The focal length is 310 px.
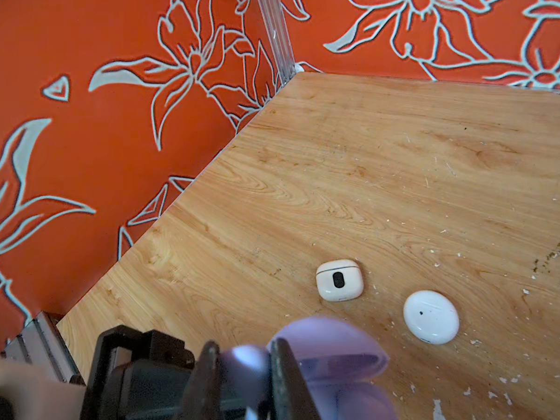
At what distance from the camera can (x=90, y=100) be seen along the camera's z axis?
46.9 centimetres

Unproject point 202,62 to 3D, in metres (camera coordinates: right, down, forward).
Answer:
(-0.164, -0.291, 0.616)

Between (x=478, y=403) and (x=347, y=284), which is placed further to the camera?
(x=347, y=284)

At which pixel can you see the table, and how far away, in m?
(438,177), 0.471 m

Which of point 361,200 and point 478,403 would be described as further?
point 361,200

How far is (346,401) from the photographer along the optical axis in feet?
0.390

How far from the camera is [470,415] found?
311 mm

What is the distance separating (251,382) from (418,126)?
1.771ft

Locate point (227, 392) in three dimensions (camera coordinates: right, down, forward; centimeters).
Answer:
(-2.1, 6.5, 12.5)

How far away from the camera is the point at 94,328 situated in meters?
0.465

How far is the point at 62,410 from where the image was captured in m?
0.125

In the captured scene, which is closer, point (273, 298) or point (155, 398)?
point (155, 398)

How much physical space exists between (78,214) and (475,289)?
581 millimetres

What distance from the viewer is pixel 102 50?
0.459 metres

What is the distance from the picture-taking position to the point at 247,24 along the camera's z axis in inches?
26.60

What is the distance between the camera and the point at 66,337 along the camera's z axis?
467 mm

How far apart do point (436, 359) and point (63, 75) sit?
589mm

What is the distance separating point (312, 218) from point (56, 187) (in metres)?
0.414
